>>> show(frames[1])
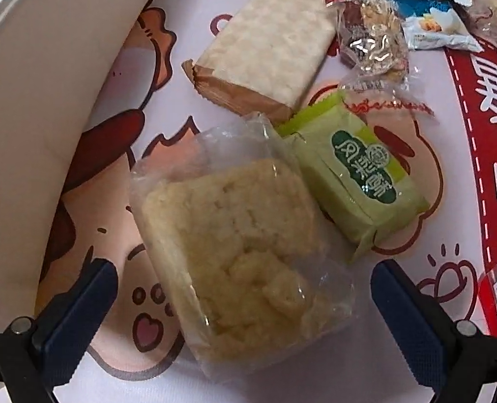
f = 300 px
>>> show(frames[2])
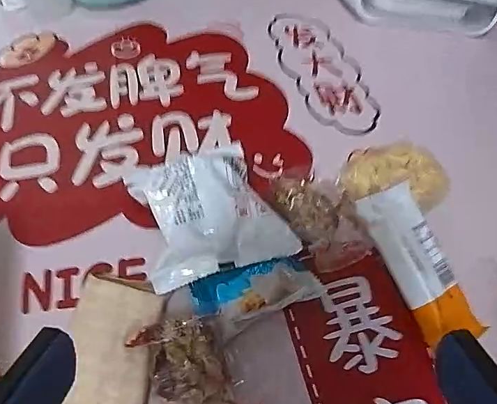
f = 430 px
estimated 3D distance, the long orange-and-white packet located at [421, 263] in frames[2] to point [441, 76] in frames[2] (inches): 11.9
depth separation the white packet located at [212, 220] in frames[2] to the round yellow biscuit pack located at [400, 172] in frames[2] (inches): 2.4
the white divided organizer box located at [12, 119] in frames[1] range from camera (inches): 3.1
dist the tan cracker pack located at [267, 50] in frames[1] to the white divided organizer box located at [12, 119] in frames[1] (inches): 4.7
